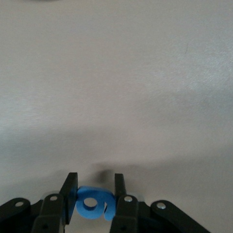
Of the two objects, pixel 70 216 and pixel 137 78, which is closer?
pixel 70 216

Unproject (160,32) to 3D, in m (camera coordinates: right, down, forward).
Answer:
(0.041, -0.077, 0.176)

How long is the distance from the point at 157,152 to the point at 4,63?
0.17m

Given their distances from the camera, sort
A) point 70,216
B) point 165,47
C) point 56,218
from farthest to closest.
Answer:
1. point 165,47
2. point 70,216
3. point 56,218

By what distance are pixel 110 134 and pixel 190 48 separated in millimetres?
108

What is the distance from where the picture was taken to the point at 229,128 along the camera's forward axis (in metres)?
0.18

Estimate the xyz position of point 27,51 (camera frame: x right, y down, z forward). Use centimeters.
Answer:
(-8.8, -6.4, 18.0)

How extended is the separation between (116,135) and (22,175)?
0.10 meters

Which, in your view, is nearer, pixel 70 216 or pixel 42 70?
pixel 70 216

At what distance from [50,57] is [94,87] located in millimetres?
53

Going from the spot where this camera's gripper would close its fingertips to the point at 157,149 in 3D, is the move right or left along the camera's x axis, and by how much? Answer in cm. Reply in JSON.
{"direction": "right", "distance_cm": 5.7}

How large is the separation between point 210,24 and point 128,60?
8.0 centimetres

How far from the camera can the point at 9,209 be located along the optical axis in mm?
100

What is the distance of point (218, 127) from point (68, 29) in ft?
0.55

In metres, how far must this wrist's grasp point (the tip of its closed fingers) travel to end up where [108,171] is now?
0.02

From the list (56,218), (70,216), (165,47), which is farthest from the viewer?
(165,47)

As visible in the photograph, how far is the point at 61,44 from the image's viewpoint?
0.18 meters

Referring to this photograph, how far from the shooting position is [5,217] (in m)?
0.09

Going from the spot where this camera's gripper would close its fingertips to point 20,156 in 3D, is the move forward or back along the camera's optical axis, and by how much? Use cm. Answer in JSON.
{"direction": "forward", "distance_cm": 2.1}

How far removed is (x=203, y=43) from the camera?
175mm

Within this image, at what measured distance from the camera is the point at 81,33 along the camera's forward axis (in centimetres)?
17.8

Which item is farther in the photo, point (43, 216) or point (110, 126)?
point (110, 126)

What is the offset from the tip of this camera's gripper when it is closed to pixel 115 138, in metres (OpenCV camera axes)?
(0.018, -0.043, 0.017)

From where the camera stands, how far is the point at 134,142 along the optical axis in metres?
0.18

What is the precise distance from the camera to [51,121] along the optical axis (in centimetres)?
18.2

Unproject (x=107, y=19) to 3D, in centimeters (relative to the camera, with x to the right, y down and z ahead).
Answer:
(-0.9, -9.2, 17.7)

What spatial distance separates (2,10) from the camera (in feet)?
0.59
